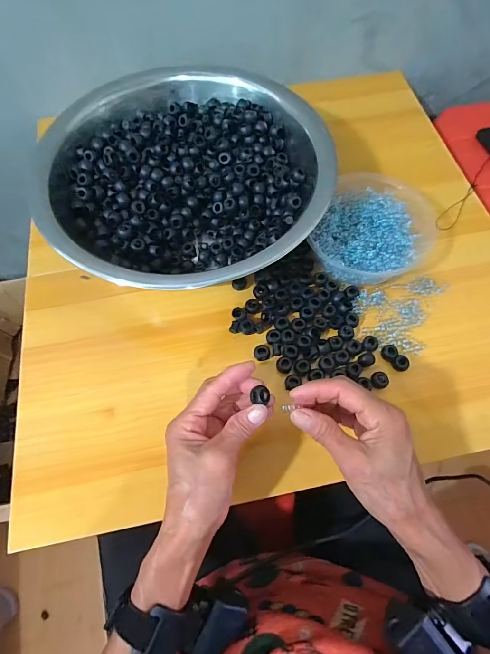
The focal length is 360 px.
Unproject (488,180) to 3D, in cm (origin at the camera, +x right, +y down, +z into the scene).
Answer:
(35.8, -21.5, 52.8)

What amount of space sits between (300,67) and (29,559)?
3.406 ft

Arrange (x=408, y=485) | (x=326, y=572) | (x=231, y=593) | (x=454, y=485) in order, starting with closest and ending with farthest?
(x=408, y=485) → (x=231, y=593) → (x=326, y=572) → (x=454, y=485)

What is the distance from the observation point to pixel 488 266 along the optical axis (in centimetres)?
43.5

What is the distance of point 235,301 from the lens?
0.422 meters

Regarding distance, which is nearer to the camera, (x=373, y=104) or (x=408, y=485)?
(x=408, y=485)

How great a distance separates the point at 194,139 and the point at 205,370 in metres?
0.286

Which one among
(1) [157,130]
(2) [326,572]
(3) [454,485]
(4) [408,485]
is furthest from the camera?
(3) [454,485]

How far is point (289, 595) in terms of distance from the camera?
33.9 cm

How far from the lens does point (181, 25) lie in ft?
1.787

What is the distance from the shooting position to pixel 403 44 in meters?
0.544

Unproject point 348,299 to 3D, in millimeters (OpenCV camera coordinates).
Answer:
(118, -32, 409)

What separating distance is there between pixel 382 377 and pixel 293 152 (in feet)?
0.985

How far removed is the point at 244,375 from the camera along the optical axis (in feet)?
1.009

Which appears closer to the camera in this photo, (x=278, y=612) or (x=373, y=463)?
(x=373, y=463)

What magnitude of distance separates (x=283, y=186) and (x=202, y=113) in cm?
14.6

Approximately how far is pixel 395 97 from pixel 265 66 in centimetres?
21.2

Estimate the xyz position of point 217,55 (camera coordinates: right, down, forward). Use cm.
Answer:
(-4.3, -43.0, 57.0)

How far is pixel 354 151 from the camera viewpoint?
53.9 cm

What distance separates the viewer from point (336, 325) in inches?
15.63

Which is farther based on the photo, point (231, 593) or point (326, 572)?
point (326, 572)

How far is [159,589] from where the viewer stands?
0.259 meters

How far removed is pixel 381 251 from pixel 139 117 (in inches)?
13.62
